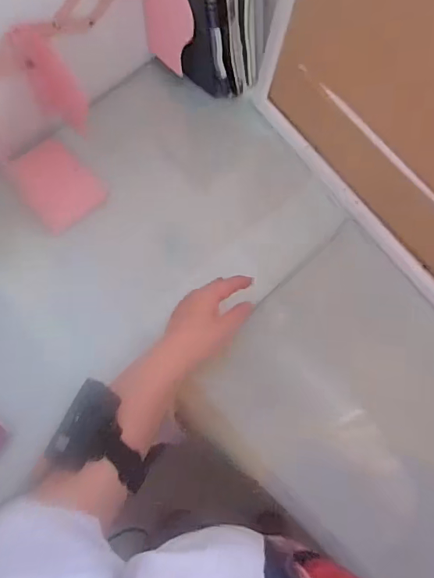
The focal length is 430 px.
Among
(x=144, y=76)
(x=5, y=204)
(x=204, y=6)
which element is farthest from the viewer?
(x=144, y=76)

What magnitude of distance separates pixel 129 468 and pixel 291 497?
0.931ft

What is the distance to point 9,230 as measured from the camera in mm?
618

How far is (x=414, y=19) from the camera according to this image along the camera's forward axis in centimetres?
49.2

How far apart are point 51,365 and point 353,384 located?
42.1cm

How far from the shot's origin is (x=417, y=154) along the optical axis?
558 mm

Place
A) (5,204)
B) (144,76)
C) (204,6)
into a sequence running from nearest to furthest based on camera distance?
1. (204,6)
2. (5,204)
3. (144,76)

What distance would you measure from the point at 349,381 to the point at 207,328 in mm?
263

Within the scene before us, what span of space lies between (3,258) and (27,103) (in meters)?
0.225

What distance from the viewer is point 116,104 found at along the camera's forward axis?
0.714 m

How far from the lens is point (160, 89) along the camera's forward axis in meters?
0.734

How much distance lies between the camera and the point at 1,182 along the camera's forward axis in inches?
24.33

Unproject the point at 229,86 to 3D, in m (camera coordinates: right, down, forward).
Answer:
(0.019, -0.321, 0.691)

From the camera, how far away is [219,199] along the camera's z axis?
2.573 ft

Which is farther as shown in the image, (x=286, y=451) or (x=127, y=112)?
(x=127, y=112)

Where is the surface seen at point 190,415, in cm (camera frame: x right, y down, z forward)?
(-3.7, 16.6, 56.9)

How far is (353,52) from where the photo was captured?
53.9cm

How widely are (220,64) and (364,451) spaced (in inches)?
22.63

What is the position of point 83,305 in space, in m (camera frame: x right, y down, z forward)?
(-0.200, 0.025, 0.635)

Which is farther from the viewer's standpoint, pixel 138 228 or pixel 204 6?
pixel 138 228

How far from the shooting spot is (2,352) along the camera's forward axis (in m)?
0.581

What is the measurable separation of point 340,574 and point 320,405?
0.764 ft
